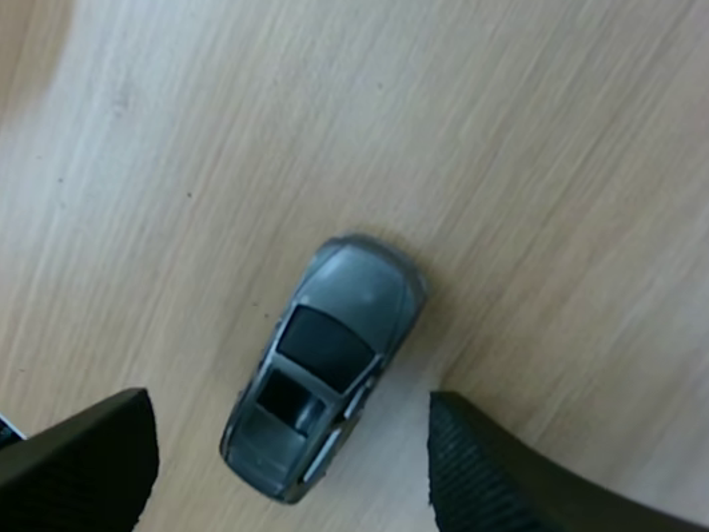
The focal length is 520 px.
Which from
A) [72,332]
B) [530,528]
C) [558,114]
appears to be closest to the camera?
[530,528]

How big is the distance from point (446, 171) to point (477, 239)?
1.4 cm

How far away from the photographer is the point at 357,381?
0.320 ft

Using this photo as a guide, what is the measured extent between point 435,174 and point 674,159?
39 mm

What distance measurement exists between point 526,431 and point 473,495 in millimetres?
22

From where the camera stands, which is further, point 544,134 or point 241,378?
point 241,378

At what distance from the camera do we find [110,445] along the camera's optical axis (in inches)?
3.76

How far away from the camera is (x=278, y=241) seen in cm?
11.1

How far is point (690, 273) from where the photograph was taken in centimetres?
8.5

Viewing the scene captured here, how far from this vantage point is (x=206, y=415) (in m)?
0.128

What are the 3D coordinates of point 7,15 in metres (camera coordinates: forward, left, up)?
(0.124, 0.084, 0.061)

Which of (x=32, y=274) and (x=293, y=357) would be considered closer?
(x=293, y=357)

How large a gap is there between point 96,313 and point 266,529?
0.230ft

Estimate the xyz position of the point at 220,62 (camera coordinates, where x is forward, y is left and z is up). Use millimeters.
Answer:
(107, 28, 42)

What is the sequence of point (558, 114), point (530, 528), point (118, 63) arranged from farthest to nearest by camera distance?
point (118, 63)
point (558, 114)
point (530, 528)

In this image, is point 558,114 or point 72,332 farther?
point 72,332

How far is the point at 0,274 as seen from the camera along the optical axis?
14.3cm

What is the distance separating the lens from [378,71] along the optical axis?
9.6 centimetres

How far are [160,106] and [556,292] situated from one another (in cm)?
9.1

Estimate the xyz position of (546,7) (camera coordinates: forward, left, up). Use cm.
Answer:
(8.5, -3.2, 4.3)

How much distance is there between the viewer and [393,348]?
0.098 meters

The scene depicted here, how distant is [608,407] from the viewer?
0.308ft

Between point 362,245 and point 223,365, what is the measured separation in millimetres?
50
